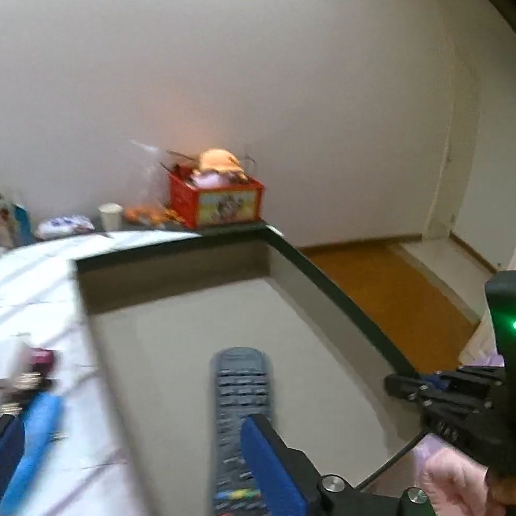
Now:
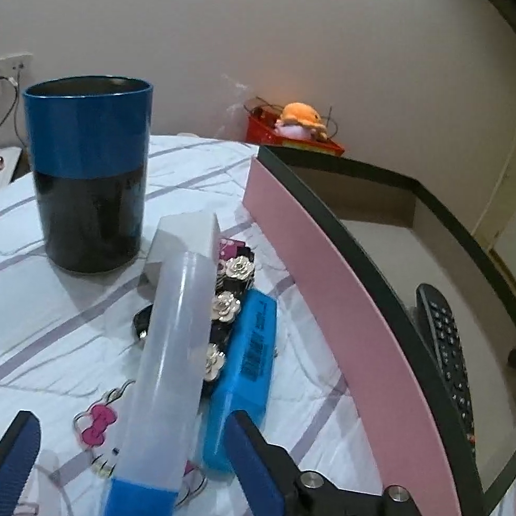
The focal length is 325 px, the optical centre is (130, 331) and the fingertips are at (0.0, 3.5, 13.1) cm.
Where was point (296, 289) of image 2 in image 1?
[92, 384]
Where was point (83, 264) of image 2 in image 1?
out of view
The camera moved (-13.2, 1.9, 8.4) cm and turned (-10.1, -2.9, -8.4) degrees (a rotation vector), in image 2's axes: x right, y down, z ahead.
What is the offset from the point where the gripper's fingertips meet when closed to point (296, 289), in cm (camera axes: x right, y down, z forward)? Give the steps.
In image 1: (92, 384)
Lens distortion: too large to triangulate
Depth by eye ≈ 19.8 cm
Right of the camera ≈ 11.2 cm
Down from the camera ≈ -2.8 cm
From the fingertips = (right, down, depth) - fingertips = (11.2, -2.8, 19.8) - (0.0, 3.5, 13.1) = (11.2, -6.3, 6.7) cm
Between the fingers? no
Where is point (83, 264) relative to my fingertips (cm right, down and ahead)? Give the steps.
In image 1: out of view, so can't triangulate
Depth by eye ≈ 19.1 cm
Right of the camera ≈ -2.8 cm
Down from the camera ≈ -4.1 cm
From the fingertips = (right, down, depth) - fingertips = (-2.8, -4.1, 19.1) - (0.0, 3.5, 13.1) = (-2.8, -7.6, 6.0) cm
Between the fingers? no
